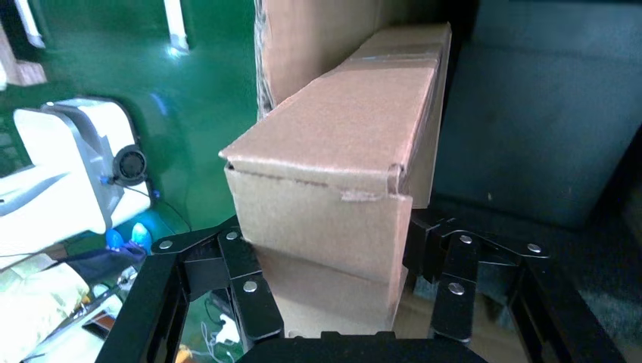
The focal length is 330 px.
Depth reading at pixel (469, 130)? About 1.2 ft from the camera.
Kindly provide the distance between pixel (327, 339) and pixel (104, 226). Roughly 6.3 ft in a straight line.
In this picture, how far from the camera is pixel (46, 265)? I'd estimate 5.0 ft.
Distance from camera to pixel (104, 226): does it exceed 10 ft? nope
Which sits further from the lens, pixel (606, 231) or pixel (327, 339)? Looks like pixel (606, 231).
